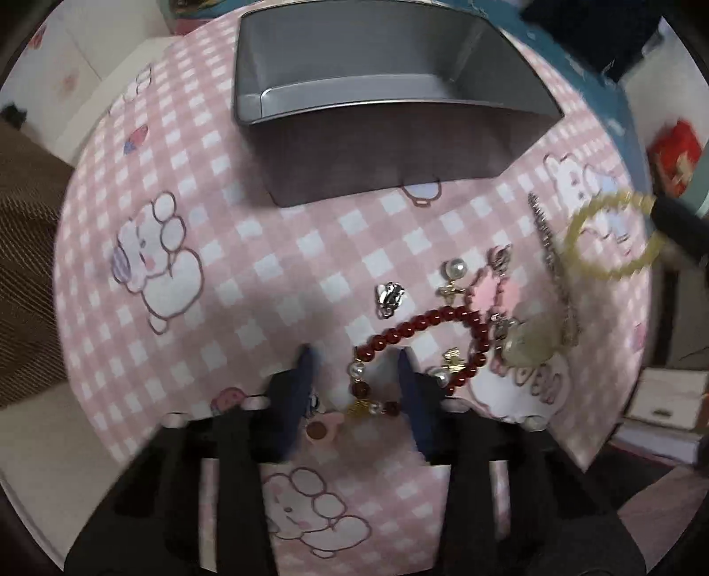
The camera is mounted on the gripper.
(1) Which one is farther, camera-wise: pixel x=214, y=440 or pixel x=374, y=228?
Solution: Pixel x=374, y=228
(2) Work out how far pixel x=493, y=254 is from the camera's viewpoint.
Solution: 127mm
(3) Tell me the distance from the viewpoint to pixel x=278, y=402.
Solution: 79mm
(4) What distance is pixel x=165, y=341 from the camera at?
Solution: 109mm
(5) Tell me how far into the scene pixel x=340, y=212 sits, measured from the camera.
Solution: 124mm
